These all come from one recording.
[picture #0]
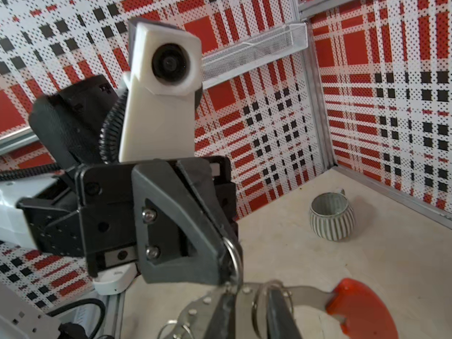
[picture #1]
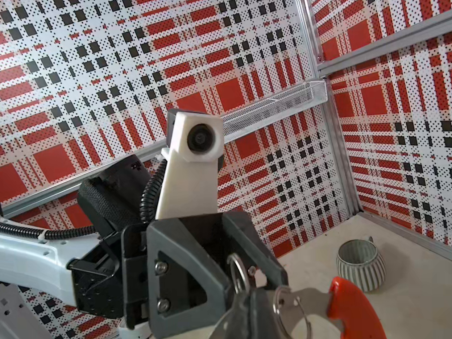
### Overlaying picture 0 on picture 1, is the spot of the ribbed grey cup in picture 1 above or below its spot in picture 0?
below

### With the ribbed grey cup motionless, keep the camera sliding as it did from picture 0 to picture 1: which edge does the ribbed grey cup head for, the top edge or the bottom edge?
the bottom edge

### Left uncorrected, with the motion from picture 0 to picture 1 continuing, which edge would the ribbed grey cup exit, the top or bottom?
bottom

